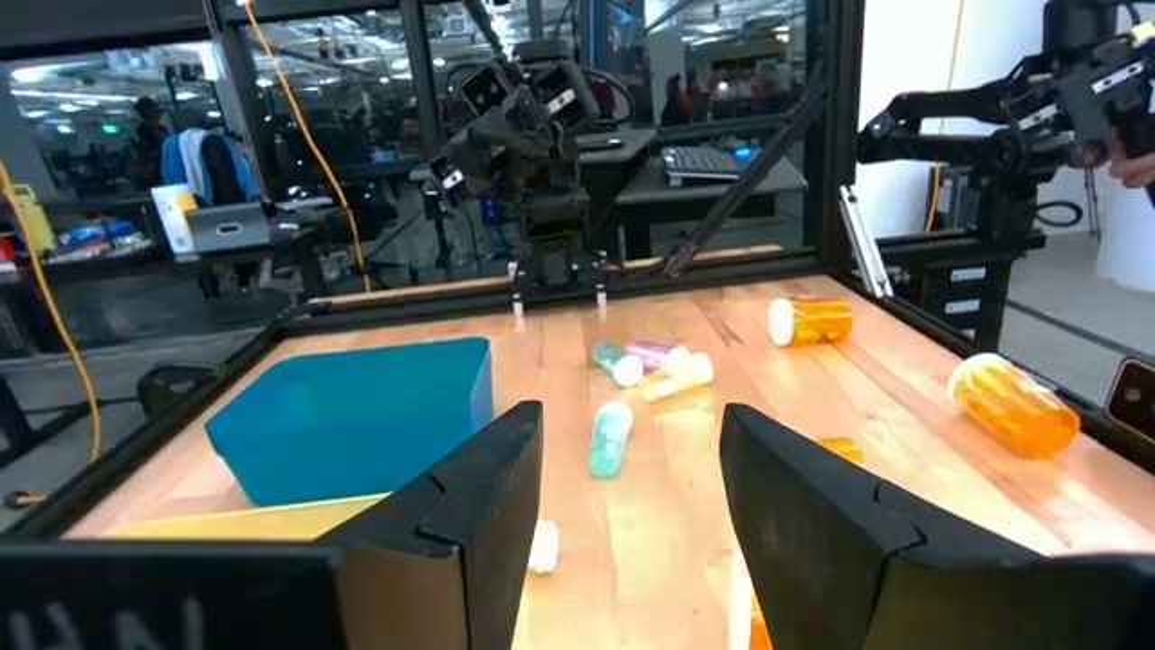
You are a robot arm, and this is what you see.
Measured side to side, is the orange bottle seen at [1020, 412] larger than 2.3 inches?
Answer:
no
